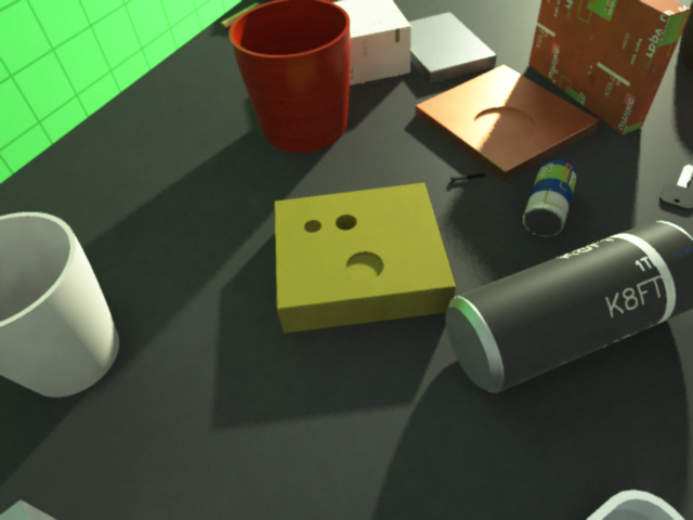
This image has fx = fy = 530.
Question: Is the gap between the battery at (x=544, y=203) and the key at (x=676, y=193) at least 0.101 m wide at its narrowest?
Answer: no

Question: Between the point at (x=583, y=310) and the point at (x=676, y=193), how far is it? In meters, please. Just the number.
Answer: 0.173

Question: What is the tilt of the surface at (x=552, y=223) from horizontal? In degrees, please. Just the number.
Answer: 90

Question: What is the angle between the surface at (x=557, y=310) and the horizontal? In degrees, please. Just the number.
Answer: 25

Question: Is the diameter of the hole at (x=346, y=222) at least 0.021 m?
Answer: no

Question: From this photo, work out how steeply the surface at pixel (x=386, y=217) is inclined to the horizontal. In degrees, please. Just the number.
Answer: 0

